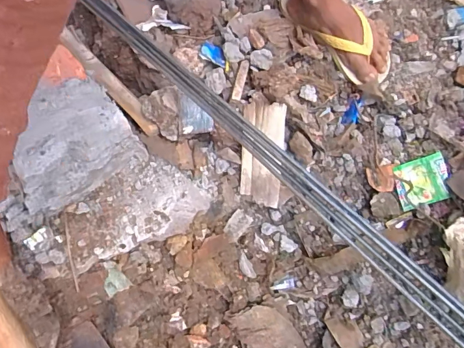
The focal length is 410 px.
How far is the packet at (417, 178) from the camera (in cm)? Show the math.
Edges: (396, 190), (448, 173)
Physical size ≈ 9.1 cm
Size in the image = √((448 - 396)² + (190 - 173)²) = 55 px
Depth = focal length · physical size / size in the image = 410 · 9.1 / 55 = 67.8 cm
